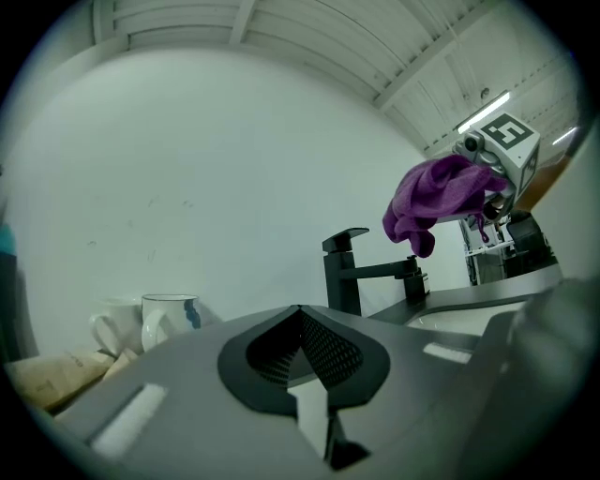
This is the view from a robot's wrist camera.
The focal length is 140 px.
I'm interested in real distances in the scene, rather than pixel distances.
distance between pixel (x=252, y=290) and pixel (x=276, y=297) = 4 cm.
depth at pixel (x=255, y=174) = 29 cm.
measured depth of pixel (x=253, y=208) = 27 cm.
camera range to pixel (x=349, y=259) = 23 cm.
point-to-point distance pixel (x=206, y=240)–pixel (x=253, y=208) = 11 cm.
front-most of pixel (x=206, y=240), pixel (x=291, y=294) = Pixel (x=206, y=240).
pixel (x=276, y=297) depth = 24 cm.
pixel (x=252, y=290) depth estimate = 23 cm.
